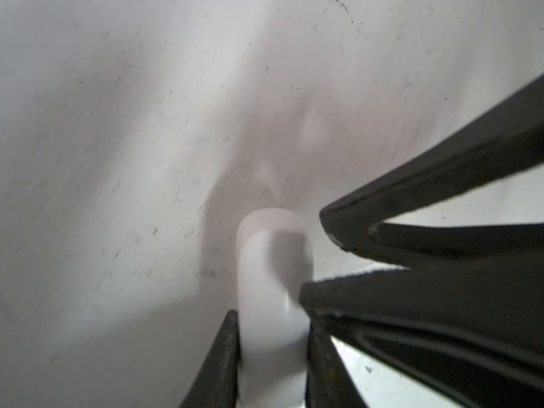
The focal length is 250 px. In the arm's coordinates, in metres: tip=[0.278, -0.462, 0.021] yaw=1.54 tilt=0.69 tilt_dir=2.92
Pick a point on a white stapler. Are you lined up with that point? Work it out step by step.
White stapler: at (273, 262)
Where the gripper would land if lowered vertically: (268, 323)
Gap right in the picture: about -0.003 m
Gap up in the picture: about 0.023 m
Picture right, in the arm's axes = (cos(yaw), sin(yaw)) = (cos(1.54), sin(1.54)) = (0.031, 1.000)
Picture up, in the arm's axes = (-sin(yaw), cos(yaw)) = (-1.000, 0.031)
Move = gap right * picture right + gap up * picture up = -0.003 * (0.031, 1.000) + 0.023 * (-1.000, 0.031) = (-0.023, -0.002) m
New position = tip + move = (0.278, -0.462) + (-0.023, -0.002) = (0.255, -0.464) m
Distance to move = sqrt((-0.023)^2 + (-0.002)^2) = 0.023 m
Lined up (within 0.02 m)? 0.023 >= 0.02, so no
